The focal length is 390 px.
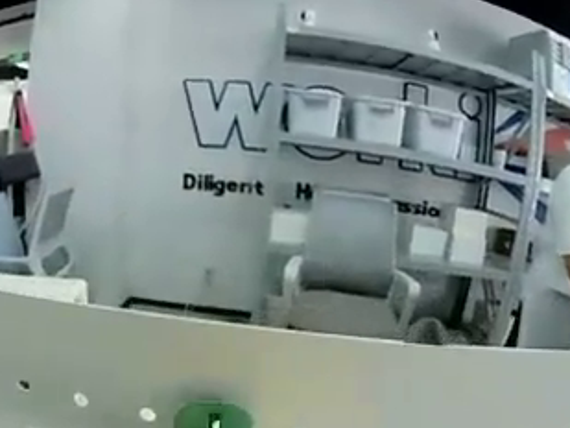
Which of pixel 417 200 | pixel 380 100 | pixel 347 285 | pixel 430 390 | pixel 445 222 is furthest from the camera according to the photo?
pixel 417 200

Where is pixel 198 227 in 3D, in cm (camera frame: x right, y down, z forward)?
(-57.3, 8.9, 254.6)

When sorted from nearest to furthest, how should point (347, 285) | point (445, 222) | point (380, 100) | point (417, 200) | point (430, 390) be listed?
point (430, 390), point (380, 100), point (347, 285), point (445, 222), point (417, 200)

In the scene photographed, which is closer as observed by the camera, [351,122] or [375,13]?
[351,122]

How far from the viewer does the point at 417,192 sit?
2.53 metres

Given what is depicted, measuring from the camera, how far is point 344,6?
236.6cm

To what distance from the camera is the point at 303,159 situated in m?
2.48

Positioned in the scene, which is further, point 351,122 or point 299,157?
point 299,157

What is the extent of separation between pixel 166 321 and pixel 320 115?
1.93m

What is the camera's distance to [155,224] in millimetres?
2524

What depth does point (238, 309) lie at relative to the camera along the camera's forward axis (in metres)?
2.63

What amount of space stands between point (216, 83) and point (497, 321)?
2273 millimetres

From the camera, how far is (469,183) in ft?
8.33

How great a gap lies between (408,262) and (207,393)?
7.165 feet

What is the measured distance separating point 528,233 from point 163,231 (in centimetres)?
230.3

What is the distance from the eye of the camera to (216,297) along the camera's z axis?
8.567 feet

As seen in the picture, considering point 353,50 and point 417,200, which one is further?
point 417,200

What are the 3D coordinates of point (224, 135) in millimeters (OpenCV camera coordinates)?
(-377, -510, 2464)

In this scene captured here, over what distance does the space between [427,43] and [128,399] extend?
221.1 cm

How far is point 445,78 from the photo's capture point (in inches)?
91.58

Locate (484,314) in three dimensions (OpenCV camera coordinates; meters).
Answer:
(1.425, 0.635, 2.425)

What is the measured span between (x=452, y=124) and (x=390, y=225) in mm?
651

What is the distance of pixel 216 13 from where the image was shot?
2.33 metres
